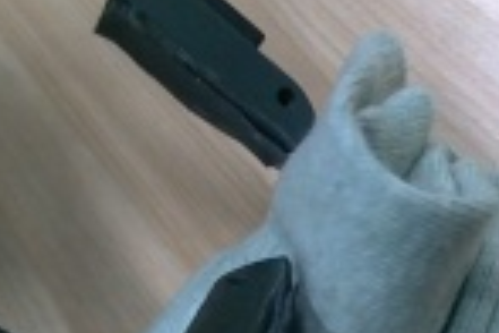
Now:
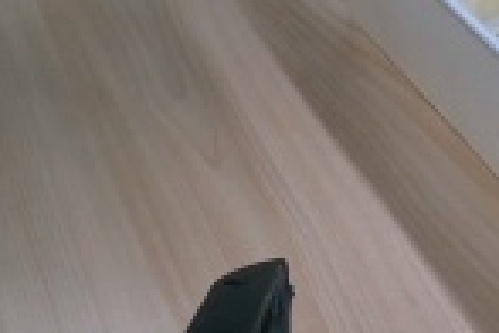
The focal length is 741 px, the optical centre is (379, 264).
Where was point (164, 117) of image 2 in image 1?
out of view
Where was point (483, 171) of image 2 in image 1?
out of view
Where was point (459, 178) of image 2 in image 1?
out of view
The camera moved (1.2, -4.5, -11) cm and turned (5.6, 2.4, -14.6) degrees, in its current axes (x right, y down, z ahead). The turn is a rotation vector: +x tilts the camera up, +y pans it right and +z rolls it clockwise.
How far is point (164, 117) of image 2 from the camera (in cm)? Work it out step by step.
Same point in image 1: out of view, so can't triangulate
Depth ~ 33.7 cm
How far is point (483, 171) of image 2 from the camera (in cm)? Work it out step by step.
Same point in image 1: out of view, so can't triangulate
Depth ~ 29.2 cm
